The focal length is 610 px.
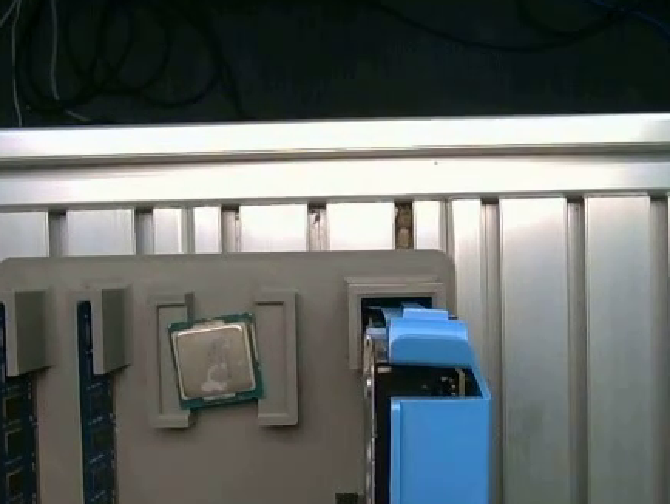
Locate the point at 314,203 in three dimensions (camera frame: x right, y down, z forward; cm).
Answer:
(-0.9, -2.2, 28.6)

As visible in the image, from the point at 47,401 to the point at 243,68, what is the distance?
93.7 centimetres

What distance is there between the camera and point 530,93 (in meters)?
1.11

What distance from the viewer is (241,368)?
0.865ft

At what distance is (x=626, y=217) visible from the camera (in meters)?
0.28

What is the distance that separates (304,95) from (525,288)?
90.6cm

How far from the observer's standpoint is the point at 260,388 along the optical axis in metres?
0.27

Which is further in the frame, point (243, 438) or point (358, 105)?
point (358, 105)

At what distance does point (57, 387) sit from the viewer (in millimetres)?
280

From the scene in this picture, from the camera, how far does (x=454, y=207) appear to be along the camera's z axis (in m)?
0.28

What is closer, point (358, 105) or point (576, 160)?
point (576, 160)

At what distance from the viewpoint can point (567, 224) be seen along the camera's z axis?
0.918 ft

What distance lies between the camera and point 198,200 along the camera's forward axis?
288mm

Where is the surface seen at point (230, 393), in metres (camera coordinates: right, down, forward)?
(-0.045, 0.061, 0.264)

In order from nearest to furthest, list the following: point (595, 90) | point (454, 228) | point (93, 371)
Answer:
point (93, 371), point (454, 228), point (595, 90)

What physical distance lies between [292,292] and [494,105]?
37.10 inches

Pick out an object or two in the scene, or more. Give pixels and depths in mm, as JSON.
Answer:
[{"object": "disk", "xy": [436, 439], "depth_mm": 108}, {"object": "processor chip", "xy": [215, 364], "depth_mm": 264}, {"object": "grey holder tray", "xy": [289, 492], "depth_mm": 273}]

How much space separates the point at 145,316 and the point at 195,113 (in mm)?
918
